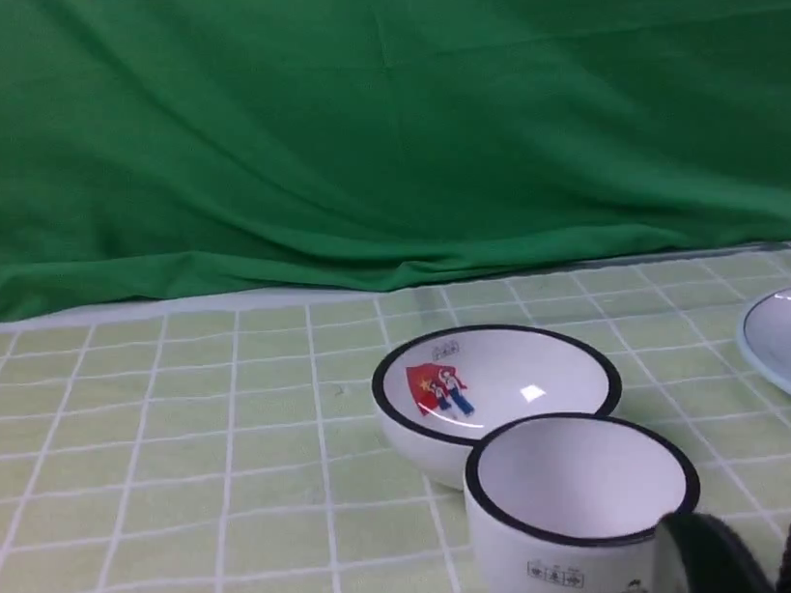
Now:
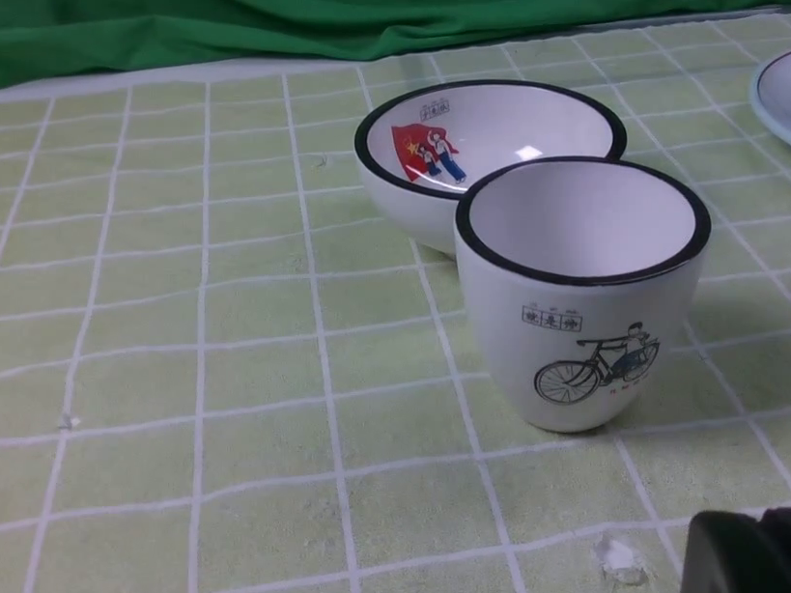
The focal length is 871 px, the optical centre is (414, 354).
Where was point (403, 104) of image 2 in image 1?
[416, 347]
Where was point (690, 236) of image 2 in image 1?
[681, 499]
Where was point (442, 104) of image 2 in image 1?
[453, 346]
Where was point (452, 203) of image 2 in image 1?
[462, 450]
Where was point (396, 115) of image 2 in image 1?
[410, 357]
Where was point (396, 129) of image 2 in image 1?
[410, 369]
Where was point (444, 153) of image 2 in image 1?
[454, 388]
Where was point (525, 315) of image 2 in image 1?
[530, 570]
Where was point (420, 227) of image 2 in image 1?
[432, 467]
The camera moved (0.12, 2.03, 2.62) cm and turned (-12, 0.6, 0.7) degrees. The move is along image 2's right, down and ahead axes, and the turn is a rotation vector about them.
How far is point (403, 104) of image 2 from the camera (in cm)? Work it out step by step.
In image 1: (416, 347)
Lens distortion: small
Corrected for the turn = (416, 347) rotated by (12, -0.6, -0.7) degrees = (406, 162)
Disparity in y = 162 - 104 = 58 px
Pixels from centre = 162 - 354 = -192 px
Depth = (focal length · move down - pixels from centre · move ahead) / disparity = (871 · 2.03 - (-192) · 2.62) / 58 = (1768.13 - (-503.04)) / 58 = 2271.17 / 58 = 39.2 cm
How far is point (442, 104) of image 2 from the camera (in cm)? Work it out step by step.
In image 1: (453, 346)
Lens distortion: small
Corrected for the turn = (453, 346) rotated by (12, -0.6, -0.7) degrees = (443, 160)
Disparity in y = 160 - 104 = 56 px
Pixels from centre = 160 - 354 = -194 px
Depth = (focal length · move down - pixels from centre · move ahead) / disparity = (871 · 2.03 - (-194) · 2.62) / 56 = (1768.13 - (-508.28)) / 56 = 2276.41 / 56 = 40.7 cm
